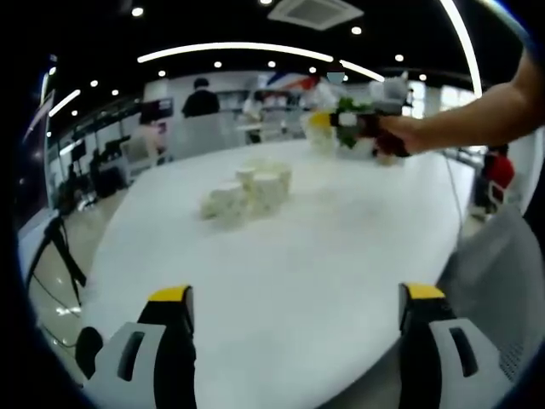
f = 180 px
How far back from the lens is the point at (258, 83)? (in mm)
4328
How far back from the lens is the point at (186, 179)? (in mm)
607
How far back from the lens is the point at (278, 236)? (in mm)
320
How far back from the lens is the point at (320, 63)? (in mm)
4649
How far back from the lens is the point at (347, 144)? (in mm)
781
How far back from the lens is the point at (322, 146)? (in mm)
350
